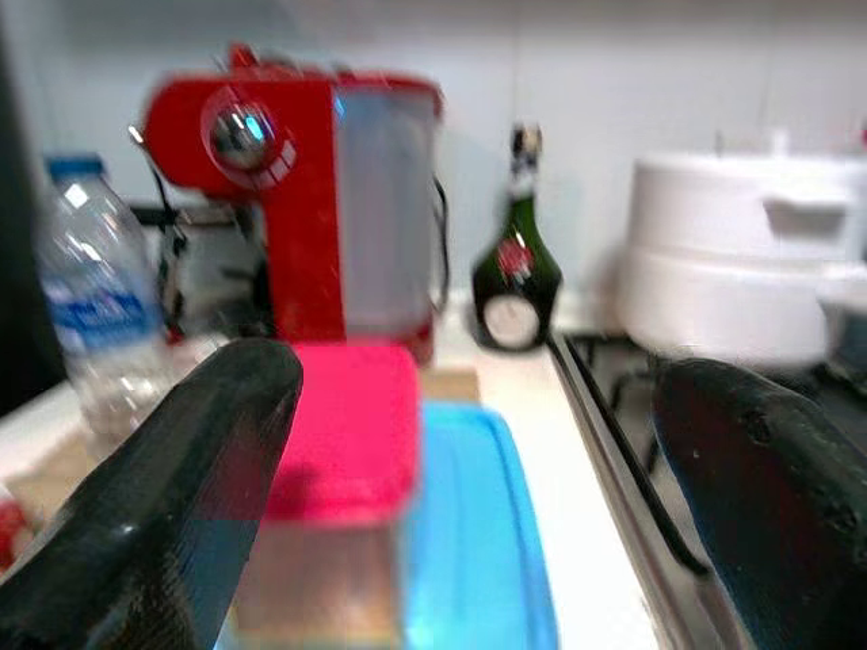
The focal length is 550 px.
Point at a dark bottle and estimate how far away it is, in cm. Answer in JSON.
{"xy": [516, 278], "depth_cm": 53.8}
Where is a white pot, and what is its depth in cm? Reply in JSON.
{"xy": [741, 270], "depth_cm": 41.4}
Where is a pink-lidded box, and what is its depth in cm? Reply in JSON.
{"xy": [350, 461], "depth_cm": 15.9}
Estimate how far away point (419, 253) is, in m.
0.487
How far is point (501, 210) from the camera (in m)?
0.623
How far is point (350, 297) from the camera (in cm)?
46.1
